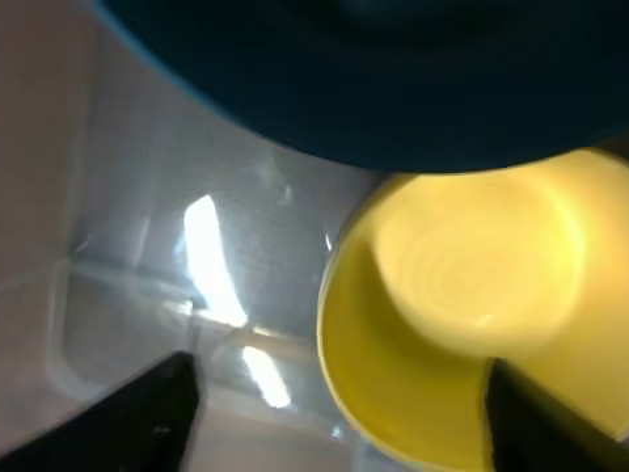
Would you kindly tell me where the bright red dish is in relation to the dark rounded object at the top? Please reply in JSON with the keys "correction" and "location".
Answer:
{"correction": "The dish is yellow, not bright red.", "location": "It is below the dark rounded object, on the right side of the photo."}
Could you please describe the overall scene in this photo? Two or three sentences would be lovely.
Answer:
The photo looks down at a yellow, rounded dish resting in what appears to be a clear or greyish container with shiny reflections. A dark blue, rounded object covers much of the top of the view. Two dark, blurry gripper fingers show at the bottom edge.
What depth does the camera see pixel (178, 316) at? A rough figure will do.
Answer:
22 cm
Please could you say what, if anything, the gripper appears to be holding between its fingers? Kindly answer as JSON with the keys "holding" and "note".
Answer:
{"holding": null, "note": "The fingers look open, with nothing clearly gripped between them."}
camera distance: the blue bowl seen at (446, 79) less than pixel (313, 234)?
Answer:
yes
